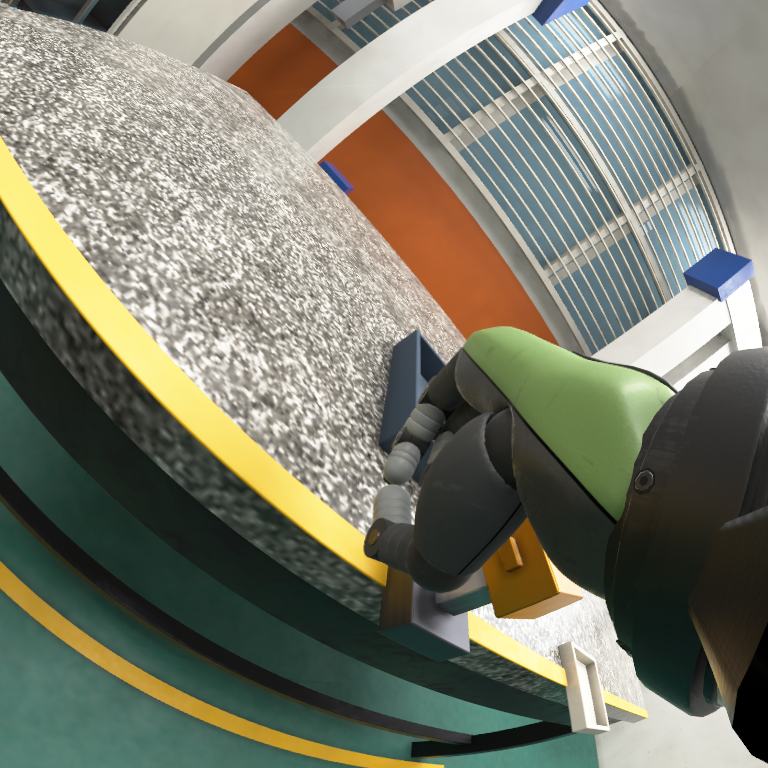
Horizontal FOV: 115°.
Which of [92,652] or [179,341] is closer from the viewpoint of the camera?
[179,341]

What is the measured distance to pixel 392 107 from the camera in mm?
2266

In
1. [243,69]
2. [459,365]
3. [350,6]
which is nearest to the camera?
[459,365]

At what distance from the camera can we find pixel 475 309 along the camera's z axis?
9.716 ft

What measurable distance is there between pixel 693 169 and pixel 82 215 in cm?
363.5

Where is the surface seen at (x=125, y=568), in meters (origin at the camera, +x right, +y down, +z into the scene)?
(-0.653, 0.466, 0.731)

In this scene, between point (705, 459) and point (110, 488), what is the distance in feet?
1.19

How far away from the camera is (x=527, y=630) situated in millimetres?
374

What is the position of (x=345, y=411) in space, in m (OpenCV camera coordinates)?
(-0.034, 0.025, 0.340)

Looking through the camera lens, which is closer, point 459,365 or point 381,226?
point 459,365

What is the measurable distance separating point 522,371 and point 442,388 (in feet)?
0.23

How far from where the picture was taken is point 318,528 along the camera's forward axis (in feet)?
0.72

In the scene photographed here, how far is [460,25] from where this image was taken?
1306 mm

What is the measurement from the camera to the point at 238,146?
52.5 centimetres

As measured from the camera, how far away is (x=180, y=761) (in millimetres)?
482

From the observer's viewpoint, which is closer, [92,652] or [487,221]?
[92,652]

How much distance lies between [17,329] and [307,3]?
2622 millimetres

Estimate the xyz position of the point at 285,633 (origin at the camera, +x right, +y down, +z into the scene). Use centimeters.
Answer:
(-30.9, 78.2, 99.3)

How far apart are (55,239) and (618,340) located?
3036 mm

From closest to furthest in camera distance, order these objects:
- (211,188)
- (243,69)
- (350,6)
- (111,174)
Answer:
(111,174), (211,188), (350,6), (243,69)

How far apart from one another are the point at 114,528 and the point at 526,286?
2988 mm

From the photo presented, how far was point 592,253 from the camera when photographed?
103.56 inches

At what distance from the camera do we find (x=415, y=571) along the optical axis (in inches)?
4.10
